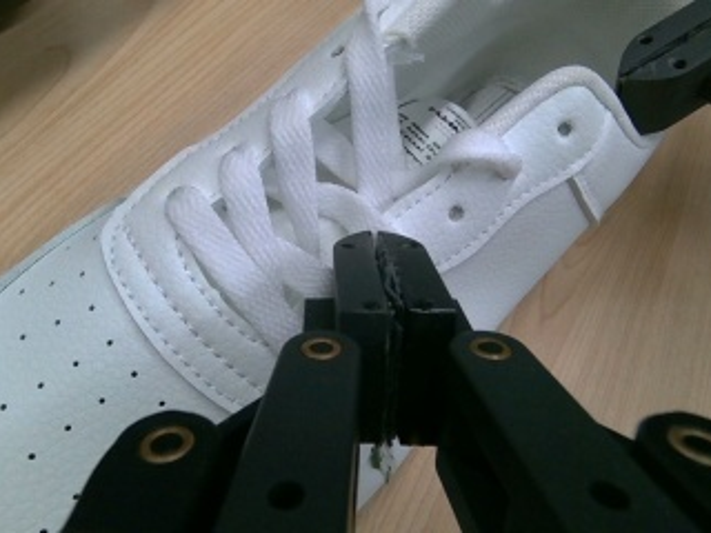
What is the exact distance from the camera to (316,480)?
0.049 meters

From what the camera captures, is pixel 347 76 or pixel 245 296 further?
pixel 347 76

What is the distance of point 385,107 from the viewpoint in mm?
124

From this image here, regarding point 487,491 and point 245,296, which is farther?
point 245,296

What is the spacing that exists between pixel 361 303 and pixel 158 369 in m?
0.049

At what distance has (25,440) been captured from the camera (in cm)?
9.4

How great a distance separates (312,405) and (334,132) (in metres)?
0.084

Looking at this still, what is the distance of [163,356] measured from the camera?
0.325 feet

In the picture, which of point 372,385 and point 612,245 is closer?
point 372,385

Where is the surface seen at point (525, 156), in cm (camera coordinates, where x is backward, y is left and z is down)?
(-12.6, -4.3, -2.8)

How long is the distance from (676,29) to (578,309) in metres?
0.114

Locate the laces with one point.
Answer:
[301,209]

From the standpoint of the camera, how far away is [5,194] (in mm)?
156

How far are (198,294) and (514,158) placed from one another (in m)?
0.084

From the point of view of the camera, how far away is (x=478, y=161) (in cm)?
12.1

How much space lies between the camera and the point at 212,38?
21.1 cm

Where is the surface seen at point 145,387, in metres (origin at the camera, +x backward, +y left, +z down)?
(-0.099, 0.044, 0.025)

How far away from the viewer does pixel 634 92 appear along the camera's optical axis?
5.29 inches
